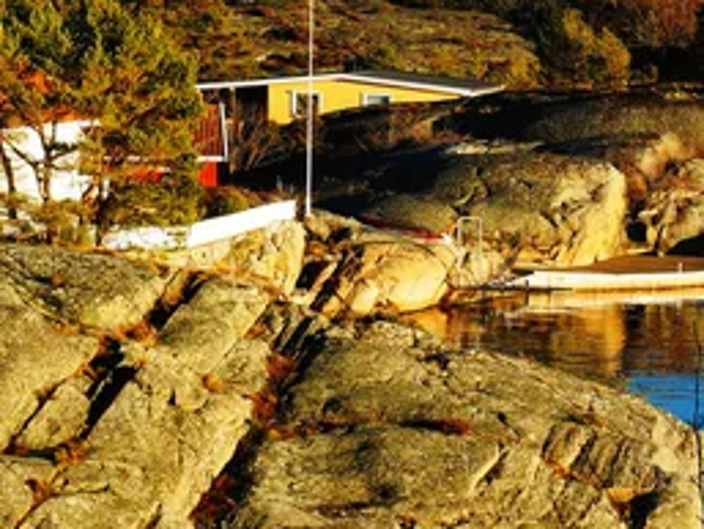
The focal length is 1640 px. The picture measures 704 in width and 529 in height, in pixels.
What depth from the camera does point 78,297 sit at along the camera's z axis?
113 ft

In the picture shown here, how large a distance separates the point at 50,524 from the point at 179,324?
8238mm

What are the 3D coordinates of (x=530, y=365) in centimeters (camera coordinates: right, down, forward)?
(410, 234, 3758)

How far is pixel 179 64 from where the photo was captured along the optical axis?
55339 millimetres

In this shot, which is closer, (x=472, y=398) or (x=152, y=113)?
(x=472, y=398)

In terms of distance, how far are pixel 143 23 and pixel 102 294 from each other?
2448cm

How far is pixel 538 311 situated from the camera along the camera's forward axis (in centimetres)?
6781

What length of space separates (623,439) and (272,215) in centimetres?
3288

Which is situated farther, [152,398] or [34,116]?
[34,116]

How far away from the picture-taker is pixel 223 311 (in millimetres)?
35959

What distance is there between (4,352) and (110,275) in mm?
4640

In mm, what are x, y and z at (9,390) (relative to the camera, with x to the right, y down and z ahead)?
(-6218, 2295, 30681)

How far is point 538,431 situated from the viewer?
3290 centimetres

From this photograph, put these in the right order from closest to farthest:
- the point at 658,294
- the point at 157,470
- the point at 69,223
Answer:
the point at 157,470
the point at 69,223
the point at 658,294

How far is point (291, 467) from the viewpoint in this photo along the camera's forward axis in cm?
3108

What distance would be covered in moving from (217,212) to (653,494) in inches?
1375

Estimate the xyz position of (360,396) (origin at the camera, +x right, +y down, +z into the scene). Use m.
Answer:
(0.18, 2.69, 33.73)

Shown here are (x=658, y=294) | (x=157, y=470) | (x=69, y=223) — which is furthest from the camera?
(x=658, y=294)

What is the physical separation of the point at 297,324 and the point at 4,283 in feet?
21.1

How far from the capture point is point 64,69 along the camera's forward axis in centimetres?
5275

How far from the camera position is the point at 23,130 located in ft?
182

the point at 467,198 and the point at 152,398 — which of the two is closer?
the point at 152,398

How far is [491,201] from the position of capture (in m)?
74.7
